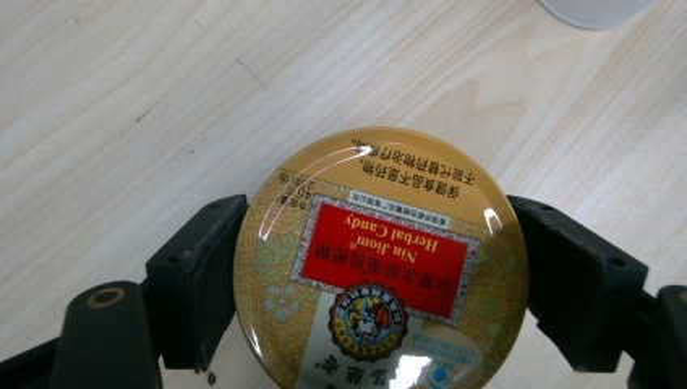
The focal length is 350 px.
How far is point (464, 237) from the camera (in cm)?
8.0
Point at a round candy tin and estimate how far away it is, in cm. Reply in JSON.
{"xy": [379, 265], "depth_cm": 7.9}
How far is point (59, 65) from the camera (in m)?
0.148
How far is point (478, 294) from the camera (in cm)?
7.9
